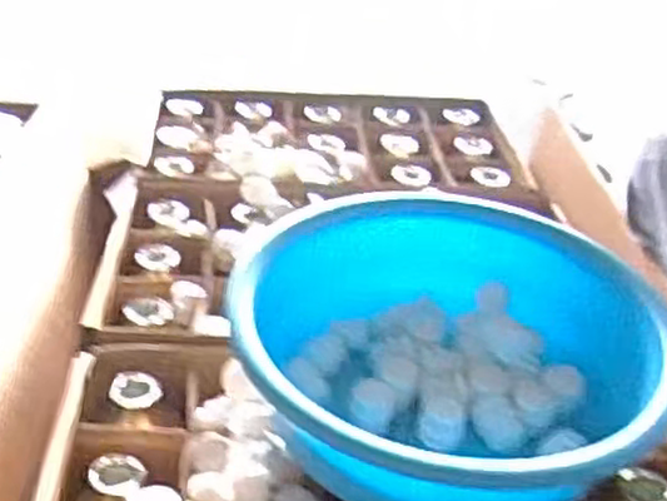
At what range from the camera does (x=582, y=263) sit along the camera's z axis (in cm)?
87.7

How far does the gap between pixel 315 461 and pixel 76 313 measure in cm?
35.2

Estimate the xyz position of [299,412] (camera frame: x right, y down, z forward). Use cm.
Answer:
(-2.8, 13.4, 72.4)

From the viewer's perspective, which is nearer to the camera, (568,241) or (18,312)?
(568,241)

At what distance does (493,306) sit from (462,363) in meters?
0.077

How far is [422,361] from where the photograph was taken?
2.822ft

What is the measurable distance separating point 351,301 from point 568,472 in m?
0.305

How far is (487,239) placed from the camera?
916 mm

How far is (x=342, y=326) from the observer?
0.908m

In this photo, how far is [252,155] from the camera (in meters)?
1.330

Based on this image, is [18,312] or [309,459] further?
[18,312]

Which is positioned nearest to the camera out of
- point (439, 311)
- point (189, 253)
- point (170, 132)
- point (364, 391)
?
point (364, 391)

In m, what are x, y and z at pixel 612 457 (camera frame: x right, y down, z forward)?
(0.213, 0.159, 0.691)

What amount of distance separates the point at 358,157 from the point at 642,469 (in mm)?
655

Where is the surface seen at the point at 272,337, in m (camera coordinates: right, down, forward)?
(-0.062, 0.088, 0.886)

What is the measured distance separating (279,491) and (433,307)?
26.9 cm

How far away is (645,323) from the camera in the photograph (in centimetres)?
79.5

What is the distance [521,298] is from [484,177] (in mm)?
458

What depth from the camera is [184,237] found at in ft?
3.687

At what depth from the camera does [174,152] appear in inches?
52.04

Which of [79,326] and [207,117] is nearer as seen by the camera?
[79,326]

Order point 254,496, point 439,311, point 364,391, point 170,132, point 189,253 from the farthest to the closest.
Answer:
point 170,132 > point 189,253 > point 439,311 > point 364,391 > point 254,496

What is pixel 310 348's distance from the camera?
0.869 meters
